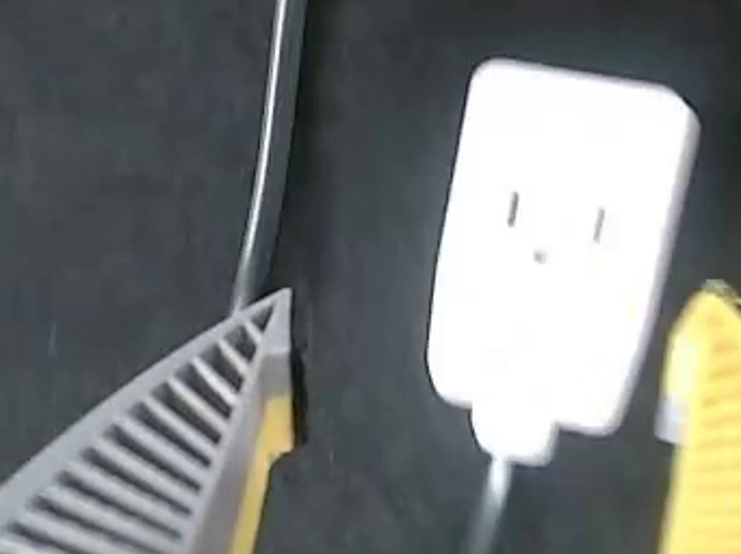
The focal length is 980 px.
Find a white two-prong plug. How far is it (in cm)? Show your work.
Location: (573, 167)
Opposite edges: (515, 459), (590, 76)
Size in pixels = sqrt((590 - 515)**2 + (459 - 76)**2) = 390 px
Real size ~ 5.5 cm
Depth = focal length * real size / size in pixels = 980 * 5.5 / 390 = 13.8 cm
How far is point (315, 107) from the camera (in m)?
0.157
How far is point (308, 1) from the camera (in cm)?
15.5
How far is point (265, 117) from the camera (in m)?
0.158
